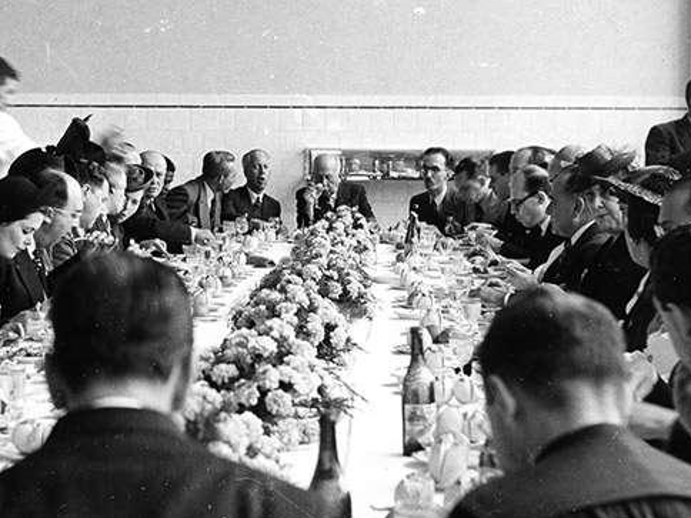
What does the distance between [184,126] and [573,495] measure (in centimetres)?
998

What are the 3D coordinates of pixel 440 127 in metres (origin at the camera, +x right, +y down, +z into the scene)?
(0.77, -1.06, 11.22)

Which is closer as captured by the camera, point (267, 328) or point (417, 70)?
point (267, 328)

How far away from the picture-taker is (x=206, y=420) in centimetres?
238

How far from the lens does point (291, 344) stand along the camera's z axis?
9.36 ft

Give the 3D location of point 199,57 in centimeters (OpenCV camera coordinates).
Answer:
(-119, -164, 1115)

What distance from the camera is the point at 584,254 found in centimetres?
548

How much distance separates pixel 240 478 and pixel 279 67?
9.76 metres

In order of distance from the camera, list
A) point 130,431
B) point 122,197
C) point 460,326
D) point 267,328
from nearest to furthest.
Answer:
1. point 130,431
2. point 267,328
3. point 460,326
4. point 122,197

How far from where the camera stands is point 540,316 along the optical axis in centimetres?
169

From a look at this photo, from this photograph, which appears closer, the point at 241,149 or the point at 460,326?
the point at 460,326

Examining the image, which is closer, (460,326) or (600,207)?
(460,326)

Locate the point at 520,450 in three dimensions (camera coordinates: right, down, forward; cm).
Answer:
(21, 23, 166)

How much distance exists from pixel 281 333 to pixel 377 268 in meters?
4.45

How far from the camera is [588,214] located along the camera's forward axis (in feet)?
18.9

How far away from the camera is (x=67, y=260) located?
6.24 metres

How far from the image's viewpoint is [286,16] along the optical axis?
36.4 feet

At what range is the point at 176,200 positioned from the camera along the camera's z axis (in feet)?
31.0

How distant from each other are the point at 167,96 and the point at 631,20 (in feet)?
12.3

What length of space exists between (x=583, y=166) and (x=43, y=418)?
335 centimetres

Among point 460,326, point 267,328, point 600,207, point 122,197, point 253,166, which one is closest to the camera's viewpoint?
point 267,328

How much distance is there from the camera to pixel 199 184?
9722mm

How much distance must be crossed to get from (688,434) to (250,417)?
97 cm
